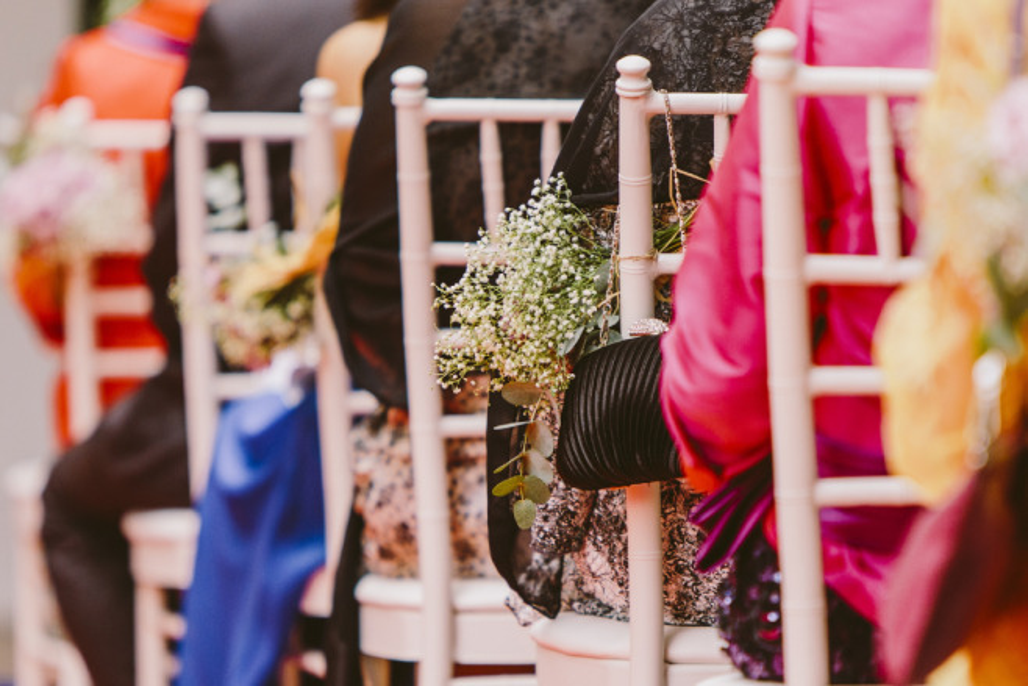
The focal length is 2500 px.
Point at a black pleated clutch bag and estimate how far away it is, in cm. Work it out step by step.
Position in the image: (616, 419)
Edges: (605, 488), (628, 339)
Apparent size = sqrt((628 - 605)**2 + (488 - 339)**2) = 151 px
Real size ~ 11.9 cm
Depth = focal length * real size / apparent size = 2500 * 11.9 / 151 = 197.0 cm
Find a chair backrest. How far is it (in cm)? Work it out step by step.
Position in the image: (230, 244)
Edges: (244, 113), (328, 558)
Apparent size = sqrt((328 - 244)**2 + (558 - 113)**2) = 453 px
Real size ~ 49.5 cm
Depth = focal length * real size / apparent size = 2500 * 49.5 / 453 = 273.2 cm
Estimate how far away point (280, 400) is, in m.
2.733
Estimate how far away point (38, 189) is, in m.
3.127
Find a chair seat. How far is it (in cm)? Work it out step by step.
Position in the image: (619, 639)
Edges: (531, 632), (722, 650)
Apparent size = sqrt((722 - 531)**2 + (650 - 632)**2) = 192 px
Real size ~ 16.1 cm
Depth = focal length * real size / apparent size = 2500 * 16.1 / 192 = 209.6 cm
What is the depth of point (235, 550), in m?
2.709
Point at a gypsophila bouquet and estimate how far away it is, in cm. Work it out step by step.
Position in the image: (536, 319)
Edges: (496, 494), (564, 182)
Apparent size = sqrt((564 - 496)**2 + (494 - 182)**2) = 319 px
Real size ~ 26.4 cm
Depth = focal length * real size / apparent size = 2500 * 26.4 / 319 = 206.9 cm
